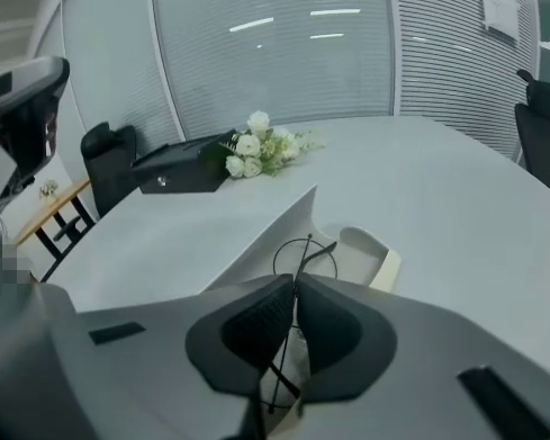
How far is the spot at pixel (423, 181) from where the picture was taken? Reply in plain English.
It's 20.3 centimeters away.
What's the camera's distance to the spot at pixel (353, 83)? Reply in plain English.
Maybe 52.2 centimeters.
How much deeper does the spot at pixel (206, 104) sit in the image than the spot at pixel (441, 145)? Reply in plain English.
Around 42.9 centimeters, I think.
